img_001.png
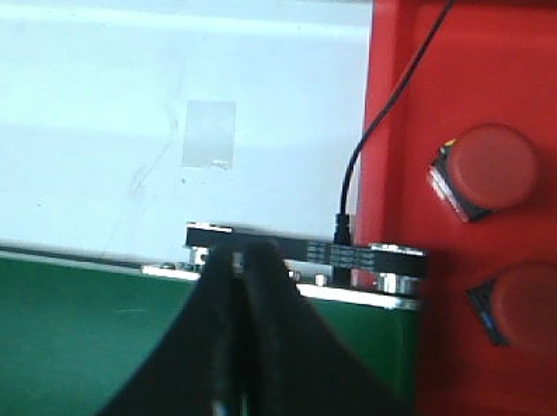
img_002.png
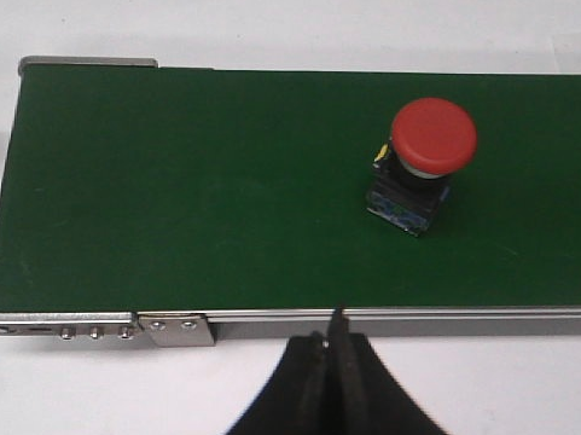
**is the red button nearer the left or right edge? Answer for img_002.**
Right.

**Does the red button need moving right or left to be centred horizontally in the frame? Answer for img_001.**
Left.

